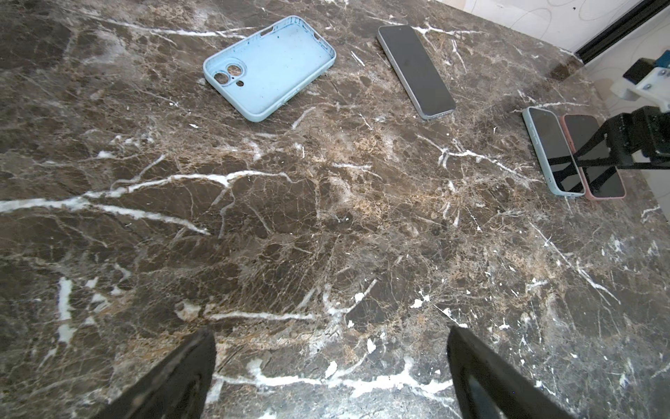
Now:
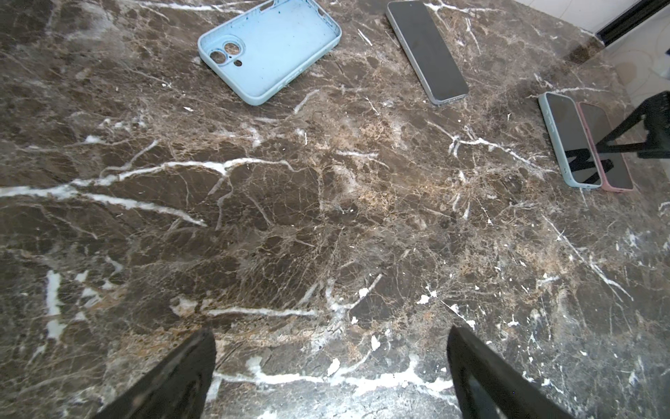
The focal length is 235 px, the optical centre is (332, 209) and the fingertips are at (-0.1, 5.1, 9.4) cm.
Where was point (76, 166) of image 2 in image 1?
[89, 179]
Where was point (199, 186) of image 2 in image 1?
[203, 197]
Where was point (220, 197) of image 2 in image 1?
[222, 207]
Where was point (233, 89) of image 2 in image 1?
[235, 107]
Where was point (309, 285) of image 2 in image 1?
[307, 290]
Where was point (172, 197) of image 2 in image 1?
[177, 208]
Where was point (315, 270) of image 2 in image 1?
[313, 276]
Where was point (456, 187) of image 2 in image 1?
[446, 196]
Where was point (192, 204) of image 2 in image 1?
[196, 214]
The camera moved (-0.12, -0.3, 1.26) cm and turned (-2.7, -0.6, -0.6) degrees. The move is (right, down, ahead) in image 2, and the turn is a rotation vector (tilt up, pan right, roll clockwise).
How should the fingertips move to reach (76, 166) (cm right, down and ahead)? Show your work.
In image 1: (89, 179)
Lens distortion: small
Without the rotation = (89, 179) rotated by (2.7, 0.6, 0.6) degrees = (93, 166)
Shift in x = 93 - 76 = 17 px
Pixels from centre = 93 - 332 = -239 px
Depth = (focal length × move right - pixels from centre × move ahead) / shift = (235 × (-0.12) - (-239) × 1.26) / 17 = (-28.2 - (-301.14)) / 17 = 272.94 / 17 = 16.1 cm
Right of the camera ≈ -17.6 cm
Down from the camera ≈ -2.8 cm
Offset = (right, down, depth) - fingertips = (-17.6, -2.8, 16.1) - (-0.1, 5.1, 9.4) = (-17.5, -7.9, 6.7) cm
Would closing now pinch that exact spot? no
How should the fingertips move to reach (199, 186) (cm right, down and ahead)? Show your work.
In image 1: (203, 197)
Lens distortion: small
Without the rotation = (203, 197) rotated by (2.7, 0.6, 0.6) degrees = (206, 185)
Shift in x = 206 - 199 = 7 px, too small to triangulate
Depth ≈ 18.9 cm
Right of the camera = (x - centre x) × depth / focal length = (199 - 332) × 18.9 / 235 = -10.7 cm
Down from the camera = (y - centre y) × depth / focal length = (186 - 209) × 18.9 / 235 = -1.8 cm
Offset = (right, down, depth) - fingertips = (-10.7, -1.8, 18.9) - (-0.1, 5.1, 9.4) = (-10.6, -6.9, 9.5) cm
Would closing now pinch that exact spot? no
